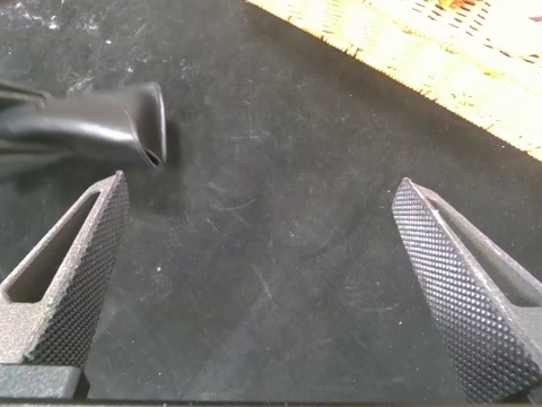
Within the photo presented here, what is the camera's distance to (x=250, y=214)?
28.2 centimetres

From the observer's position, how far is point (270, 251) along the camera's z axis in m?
0.275

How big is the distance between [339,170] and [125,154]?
0.160m

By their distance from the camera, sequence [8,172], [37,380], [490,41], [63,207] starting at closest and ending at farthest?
[37,380], [8,172], [490,41], [63,207]

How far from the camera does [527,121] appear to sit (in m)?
0.242

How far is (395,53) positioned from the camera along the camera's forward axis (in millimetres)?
262

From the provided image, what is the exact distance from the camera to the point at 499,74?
8.59 inches

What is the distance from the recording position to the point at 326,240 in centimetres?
27.3

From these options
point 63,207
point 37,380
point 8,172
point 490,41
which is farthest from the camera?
point 63,207

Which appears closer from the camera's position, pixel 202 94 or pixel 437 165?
pixel 437 165

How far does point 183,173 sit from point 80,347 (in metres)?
0.215

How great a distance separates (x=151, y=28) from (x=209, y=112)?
10.1cm

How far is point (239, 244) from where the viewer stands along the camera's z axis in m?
0.278

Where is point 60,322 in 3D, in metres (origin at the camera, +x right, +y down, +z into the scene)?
(-0.049, 0.028, 0.080)

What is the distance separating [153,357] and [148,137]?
0.546 ft

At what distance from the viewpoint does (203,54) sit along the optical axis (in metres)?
0.311

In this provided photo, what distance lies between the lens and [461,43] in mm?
219

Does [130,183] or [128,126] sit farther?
[130,183]

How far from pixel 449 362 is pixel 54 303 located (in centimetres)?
25.3

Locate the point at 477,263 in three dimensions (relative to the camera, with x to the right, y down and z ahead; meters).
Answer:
(0.049, 0.015, 0.093)

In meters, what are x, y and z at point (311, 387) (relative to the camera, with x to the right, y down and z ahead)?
(0.027, 0.127, 0.255)

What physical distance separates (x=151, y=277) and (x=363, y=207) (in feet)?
0.555

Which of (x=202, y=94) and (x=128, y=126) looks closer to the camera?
(x=128, y=126)
